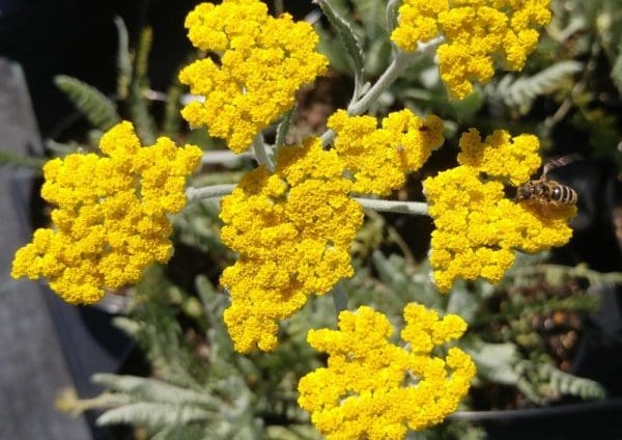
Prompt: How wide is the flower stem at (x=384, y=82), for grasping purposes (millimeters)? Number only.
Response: 3

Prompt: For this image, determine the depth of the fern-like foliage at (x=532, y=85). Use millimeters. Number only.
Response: 309

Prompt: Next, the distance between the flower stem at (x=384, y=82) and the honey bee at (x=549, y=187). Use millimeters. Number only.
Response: 41

